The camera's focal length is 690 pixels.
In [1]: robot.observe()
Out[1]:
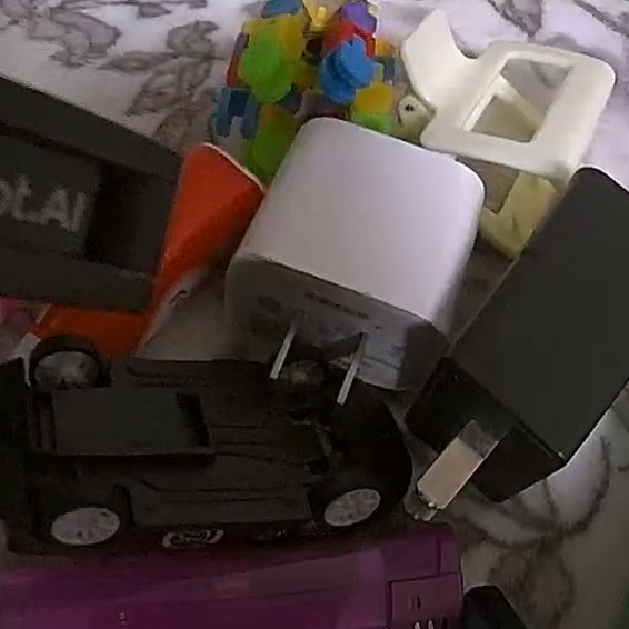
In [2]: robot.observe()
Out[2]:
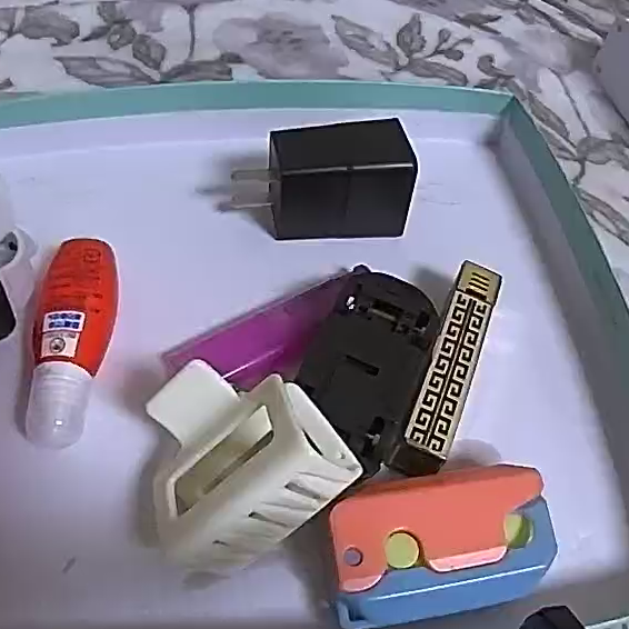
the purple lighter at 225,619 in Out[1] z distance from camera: 10.9 cm.
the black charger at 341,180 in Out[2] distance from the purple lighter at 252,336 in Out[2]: 6.5 cm.
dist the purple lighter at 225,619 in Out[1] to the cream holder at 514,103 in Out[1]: 12.5 cm.
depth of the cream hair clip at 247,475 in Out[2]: 17.0 cm.
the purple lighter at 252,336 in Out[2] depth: 22.6 cm.
